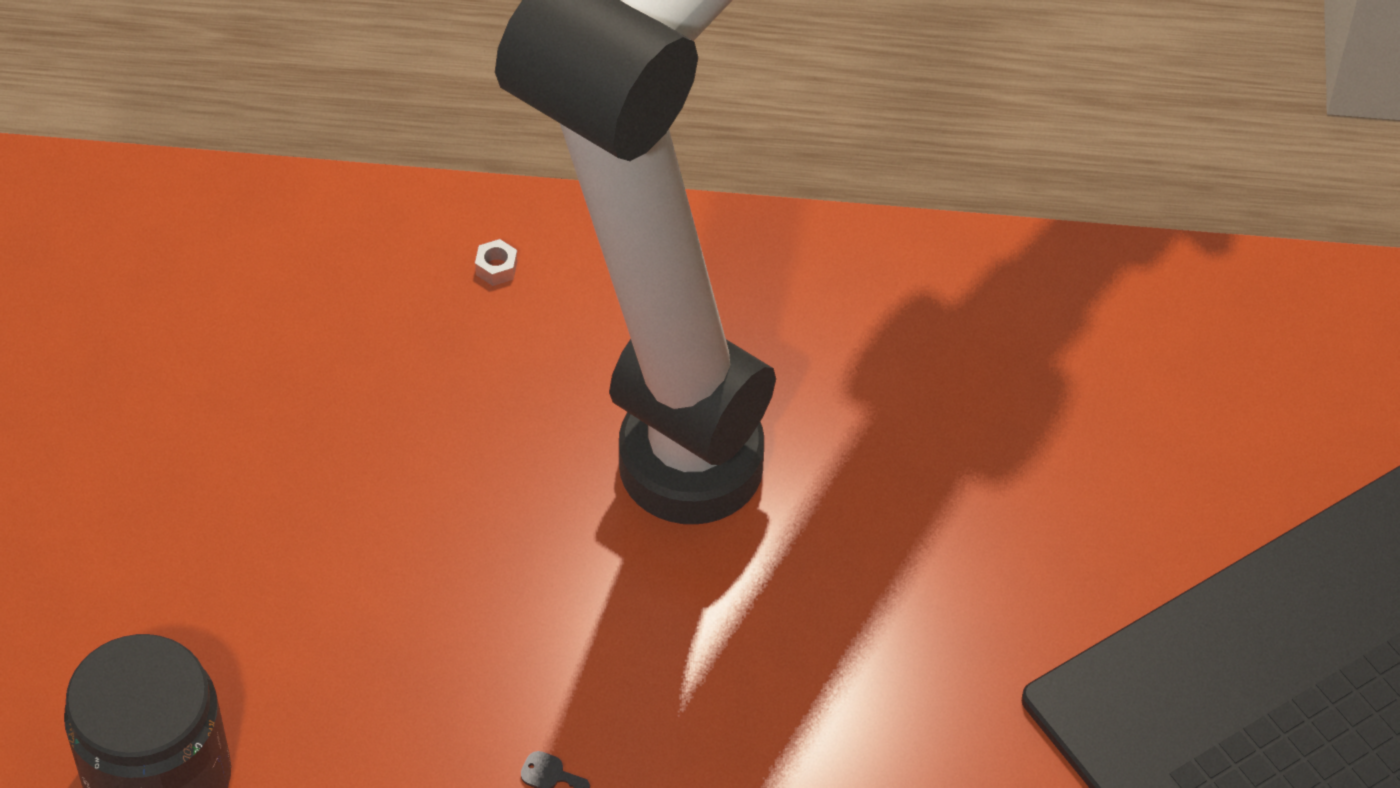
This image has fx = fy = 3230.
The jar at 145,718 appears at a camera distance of 6.1 feet.
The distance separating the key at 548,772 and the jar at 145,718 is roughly 0.8 feet.
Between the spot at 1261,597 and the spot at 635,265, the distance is 1.6 feet.
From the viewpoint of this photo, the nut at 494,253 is 7.1 feet away.
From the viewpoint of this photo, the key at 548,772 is 6.4 feet away.
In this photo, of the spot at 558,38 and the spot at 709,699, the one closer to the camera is the spot at 558,38.
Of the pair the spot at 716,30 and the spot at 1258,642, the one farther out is the spot at 716,30.
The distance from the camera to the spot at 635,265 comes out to 5.9 feet.
